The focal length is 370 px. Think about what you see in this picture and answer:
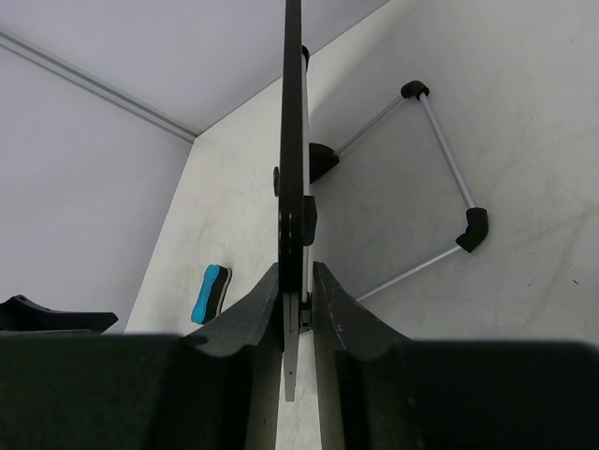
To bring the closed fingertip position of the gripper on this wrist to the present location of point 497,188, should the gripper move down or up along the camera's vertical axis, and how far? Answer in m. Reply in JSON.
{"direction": "up", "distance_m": 0.042}

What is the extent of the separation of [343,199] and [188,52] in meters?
0.421

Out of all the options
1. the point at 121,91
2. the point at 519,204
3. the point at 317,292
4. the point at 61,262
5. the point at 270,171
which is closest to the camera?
the point at 317,292

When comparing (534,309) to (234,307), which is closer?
(234,307)

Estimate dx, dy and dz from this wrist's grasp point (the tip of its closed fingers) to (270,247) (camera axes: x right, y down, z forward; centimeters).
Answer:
(-3.2, 0.2, 25.3)

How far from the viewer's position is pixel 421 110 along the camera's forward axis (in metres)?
0.289

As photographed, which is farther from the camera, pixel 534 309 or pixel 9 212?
pixel 9 212

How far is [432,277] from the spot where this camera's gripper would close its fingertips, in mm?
114

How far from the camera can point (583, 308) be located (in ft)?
0.524

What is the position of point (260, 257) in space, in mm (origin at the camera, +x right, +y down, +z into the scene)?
(-45, 30, 410)

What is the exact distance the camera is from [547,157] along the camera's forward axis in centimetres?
19.8

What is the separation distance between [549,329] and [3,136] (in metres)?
0.868

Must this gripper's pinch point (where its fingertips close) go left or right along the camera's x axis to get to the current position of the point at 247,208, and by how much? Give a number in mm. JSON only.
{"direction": "left", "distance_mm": 69}

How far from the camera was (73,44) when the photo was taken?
64.9cm

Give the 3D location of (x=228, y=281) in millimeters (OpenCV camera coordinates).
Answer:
(-88, 63, 447)

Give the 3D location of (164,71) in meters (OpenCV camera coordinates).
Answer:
(-0.245, -0.285, 0.652)

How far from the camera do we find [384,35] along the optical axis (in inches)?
14.86

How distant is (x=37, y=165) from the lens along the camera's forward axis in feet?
2.307

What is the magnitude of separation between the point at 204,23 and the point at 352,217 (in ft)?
1.262

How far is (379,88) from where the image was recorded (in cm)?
34.7

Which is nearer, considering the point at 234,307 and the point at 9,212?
the point at 234,307

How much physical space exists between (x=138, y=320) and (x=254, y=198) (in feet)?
1.298

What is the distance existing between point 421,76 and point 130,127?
0.698 meters

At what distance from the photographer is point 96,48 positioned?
0.640 meters

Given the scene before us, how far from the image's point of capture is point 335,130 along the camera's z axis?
0.381 m

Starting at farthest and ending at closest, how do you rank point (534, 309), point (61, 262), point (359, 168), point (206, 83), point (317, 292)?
1. point (61, 262)
2. point (206, 83)
3. point (359, 168)
4. point (534, 309)
5. point (317, 292)

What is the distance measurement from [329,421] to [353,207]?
25.7cm
